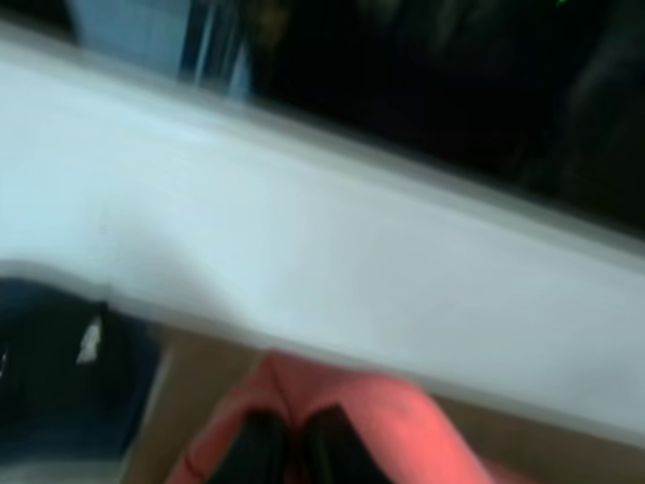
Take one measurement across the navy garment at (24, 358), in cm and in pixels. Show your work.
Actual size: about 25.7 cm
Opposite edges: (0, 463), (41, 284)
Apparent size = sqrt((41 - 0)^2 + (463 - 284)^2) = 184 px
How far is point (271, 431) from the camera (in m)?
0.068
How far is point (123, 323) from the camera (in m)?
0.683
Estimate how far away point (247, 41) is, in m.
0.563
